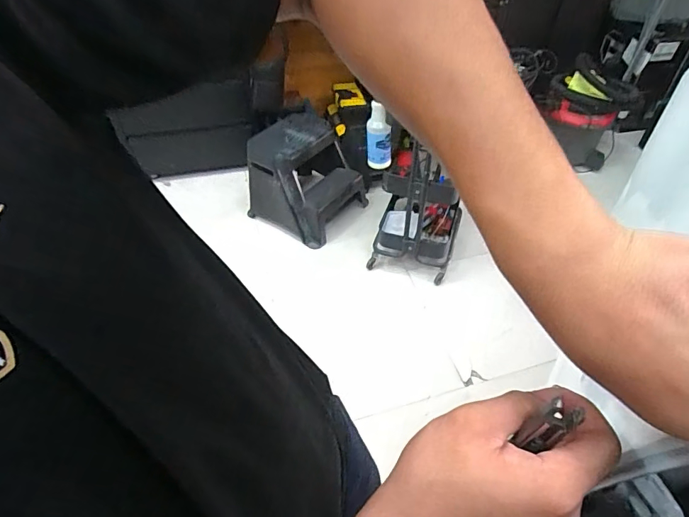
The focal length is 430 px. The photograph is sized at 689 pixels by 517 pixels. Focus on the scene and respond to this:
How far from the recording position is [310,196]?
82.91 inches

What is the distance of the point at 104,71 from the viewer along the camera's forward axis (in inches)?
8.87

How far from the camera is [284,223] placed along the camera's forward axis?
7.274 ft

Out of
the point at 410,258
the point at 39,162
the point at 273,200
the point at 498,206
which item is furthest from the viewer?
the point at 273,200

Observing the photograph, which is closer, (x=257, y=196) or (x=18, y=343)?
(x=18, y=343)

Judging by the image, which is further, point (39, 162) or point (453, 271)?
point (453, 271)

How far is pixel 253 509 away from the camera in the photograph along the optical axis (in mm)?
257

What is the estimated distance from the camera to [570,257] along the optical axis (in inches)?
7.54

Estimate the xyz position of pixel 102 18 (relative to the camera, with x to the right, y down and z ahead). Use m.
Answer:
(-0.106, -0.106, 0.205)

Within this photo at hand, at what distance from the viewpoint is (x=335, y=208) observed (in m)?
2.171

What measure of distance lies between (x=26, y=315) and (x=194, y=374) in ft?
0.277

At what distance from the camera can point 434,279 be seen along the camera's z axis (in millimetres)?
1973

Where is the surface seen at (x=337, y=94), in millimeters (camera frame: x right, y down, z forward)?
(-37, -1023, 2764)

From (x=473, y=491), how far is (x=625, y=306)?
0.113 metres

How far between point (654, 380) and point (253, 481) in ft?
0.719

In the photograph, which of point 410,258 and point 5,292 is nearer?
point 5,292

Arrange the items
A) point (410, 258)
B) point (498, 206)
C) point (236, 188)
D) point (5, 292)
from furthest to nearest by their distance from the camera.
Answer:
point (236, 188), point (410, 258), point (498, 206), point (5, 292)

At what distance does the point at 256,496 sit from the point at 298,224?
1.936m

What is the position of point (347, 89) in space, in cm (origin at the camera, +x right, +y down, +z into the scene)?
(2.8, -103.8, 271.6)

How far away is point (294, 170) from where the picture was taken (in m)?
2.035

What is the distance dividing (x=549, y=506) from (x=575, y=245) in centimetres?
12.2

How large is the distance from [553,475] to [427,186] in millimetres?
1487

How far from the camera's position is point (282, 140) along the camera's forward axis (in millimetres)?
2145
